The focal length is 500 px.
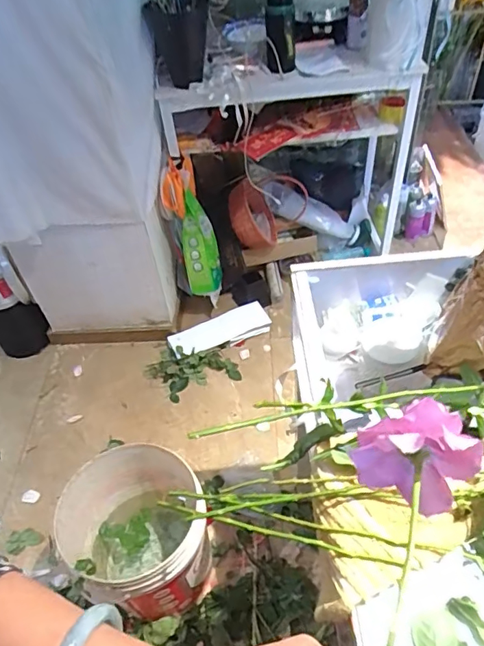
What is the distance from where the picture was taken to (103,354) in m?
1.75

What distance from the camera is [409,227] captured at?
2.04 m

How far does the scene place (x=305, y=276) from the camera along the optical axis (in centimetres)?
82.5

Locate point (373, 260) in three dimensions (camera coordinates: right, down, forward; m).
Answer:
(0.224, -0.105, 0.847)

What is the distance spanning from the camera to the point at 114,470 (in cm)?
110.8

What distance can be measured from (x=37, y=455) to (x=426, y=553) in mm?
1296

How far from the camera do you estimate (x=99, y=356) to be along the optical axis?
173.8cm

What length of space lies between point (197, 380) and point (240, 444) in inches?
11.43

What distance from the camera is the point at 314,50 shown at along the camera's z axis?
61.25 inches

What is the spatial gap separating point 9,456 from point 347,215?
1.52 m

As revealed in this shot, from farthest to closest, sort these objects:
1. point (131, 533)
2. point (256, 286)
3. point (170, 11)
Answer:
point (256, 286) → point (170, 11) → point (131, 533)

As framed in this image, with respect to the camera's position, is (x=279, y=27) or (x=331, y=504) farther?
(x=279, y=27)

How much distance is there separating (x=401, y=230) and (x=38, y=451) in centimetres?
161.9

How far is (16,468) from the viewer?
147.3cm

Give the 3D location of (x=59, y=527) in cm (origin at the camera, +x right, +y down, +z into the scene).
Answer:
(-36.8, 41.2, 99.0)

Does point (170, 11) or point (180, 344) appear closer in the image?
point (170, 11)

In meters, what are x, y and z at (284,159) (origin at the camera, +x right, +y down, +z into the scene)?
(0.190, -0.720, 2.229)

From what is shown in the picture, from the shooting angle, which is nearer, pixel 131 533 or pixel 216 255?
pixel 131 533

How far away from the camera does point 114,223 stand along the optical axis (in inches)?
58.26

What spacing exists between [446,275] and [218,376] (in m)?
0.94

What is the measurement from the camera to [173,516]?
125.0cm

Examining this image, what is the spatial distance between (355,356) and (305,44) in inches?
46.24

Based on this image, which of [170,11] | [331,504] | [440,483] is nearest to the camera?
[440,483]
